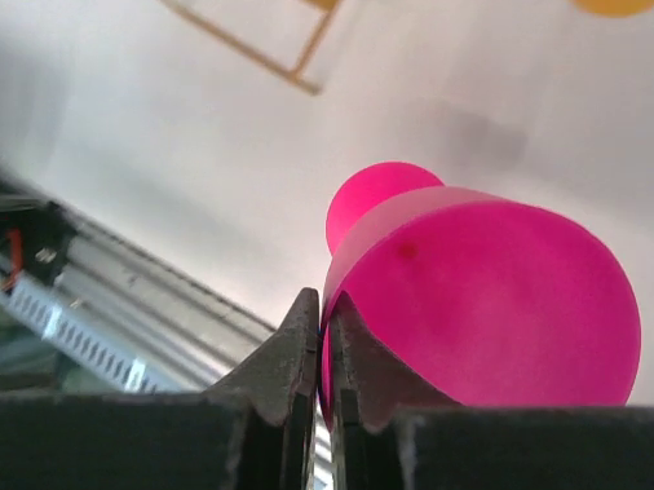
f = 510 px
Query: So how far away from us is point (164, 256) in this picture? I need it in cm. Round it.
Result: 45
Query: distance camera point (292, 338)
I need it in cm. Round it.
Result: 10
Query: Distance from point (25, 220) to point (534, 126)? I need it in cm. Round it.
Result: 47
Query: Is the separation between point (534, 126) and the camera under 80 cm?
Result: Yes
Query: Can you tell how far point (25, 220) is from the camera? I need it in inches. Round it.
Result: 20
